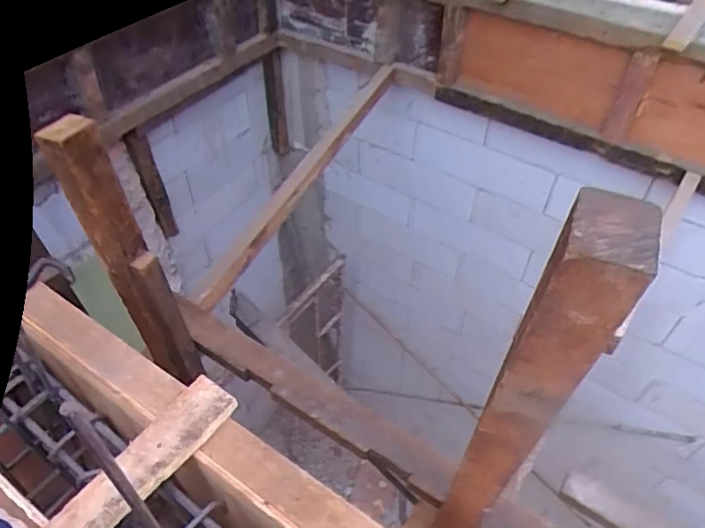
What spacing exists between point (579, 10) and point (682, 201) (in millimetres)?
646

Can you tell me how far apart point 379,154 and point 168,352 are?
168.1 cm

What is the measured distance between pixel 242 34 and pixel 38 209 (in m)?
1.13

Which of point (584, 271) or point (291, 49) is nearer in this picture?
point (584, 271)

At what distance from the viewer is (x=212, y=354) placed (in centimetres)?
115.6

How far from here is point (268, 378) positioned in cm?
109.3

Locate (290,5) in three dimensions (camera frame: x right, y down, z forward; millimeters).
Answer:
(-257, -1068, 2212)

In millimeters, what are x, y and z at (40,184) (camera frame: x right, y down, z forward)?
(-1008, -258, 1727)

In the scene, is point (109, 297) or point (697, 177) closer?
point (697, 177)

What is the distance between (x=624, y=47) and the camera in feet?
4.91

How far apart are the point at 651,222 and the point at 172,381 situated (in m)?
0.64

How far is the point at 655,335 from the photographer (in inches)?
81.34

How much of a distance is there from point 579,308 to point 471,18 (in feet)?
5.29

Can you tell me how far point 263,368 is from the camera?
110.1 cm

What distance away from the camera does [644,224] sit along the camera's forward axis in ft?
1.12

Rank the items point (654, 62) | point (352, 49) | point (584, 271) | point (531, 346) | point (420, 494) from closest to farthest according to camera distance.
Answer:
point (584, 271) < point (531, 346) < point (420, 494) < point (654, 62) < point (352, 49)

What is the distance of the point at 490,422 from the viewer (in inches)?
20.51

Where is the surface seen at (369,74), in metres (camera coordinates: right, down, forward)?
(0.067, -0.737, 2.081)

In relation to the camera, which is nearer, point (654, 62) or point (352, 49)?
point (654, 62)

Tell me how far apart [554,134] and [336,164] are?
1226mm

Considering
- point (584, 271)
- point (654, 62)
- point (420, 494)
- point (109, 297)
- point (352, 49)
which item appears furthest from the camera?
point (352, 49)

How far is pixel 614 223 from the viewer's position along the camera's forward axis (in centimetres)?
34.3

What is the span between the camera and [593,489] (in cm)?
195.7
